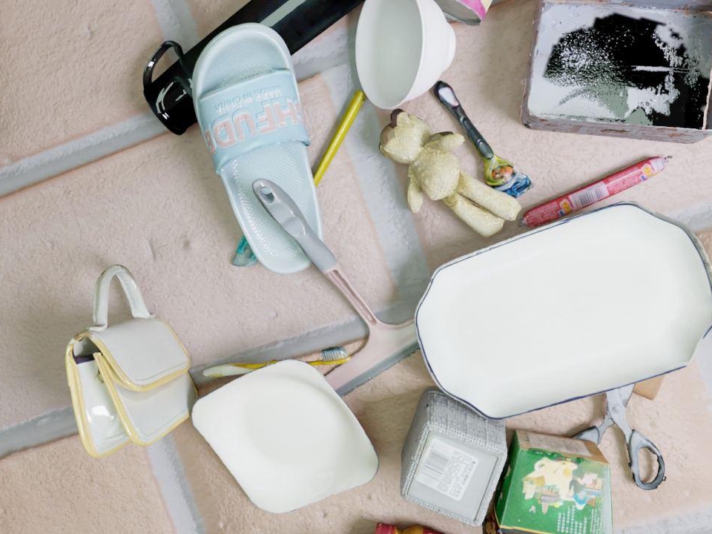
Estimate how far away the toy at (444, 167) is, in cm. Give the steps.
Edge pixels: (393, 109), (497, 233)
Physical size across the view ≈ 15.8 cm
Apparent size = √((497 − 393)² + (233 − 109)²) = 162 px
Focal length ≈ 680 px
Depth = focal length × physical size ÷ apparent size = 680 × 15.8 ÷ 162 = 66.3 cm
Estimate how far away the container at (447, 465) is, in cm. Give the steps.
Edge pixels: (468, 408), (429, 509)
Physical size across the view ≈ 10.5 cm
Apparent size = √((468 − 429)² + (509 − 408)²) = 108 px
Depth = focal length × physical size ÷ apparent size = 680 × 10.5 ÷ 108 = 66.1 cm
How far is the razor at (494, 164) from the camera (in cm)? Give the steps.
Edge pixels: (433, 89), (522, 194)
Physical size across the view ≈ 13.8 cm
Apparent size = √((522 − 433)² + (194 − 89)²) = 138 px
Depth = focal length × physical size ÷ apparent size = 680 × 13.8 ÷ 138 = 68.0 cm
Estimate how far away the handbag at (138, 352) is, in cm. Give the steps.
Edge pixels: (115, 264), (115, 451)
Physical size across the view ≈ 18.7 cm
Apparent size = 451 − 264 = 187 px
Depth = focal length × physical size ÷ apparent size = 680 × 18.7 ÷ 187 = 68.0 cm
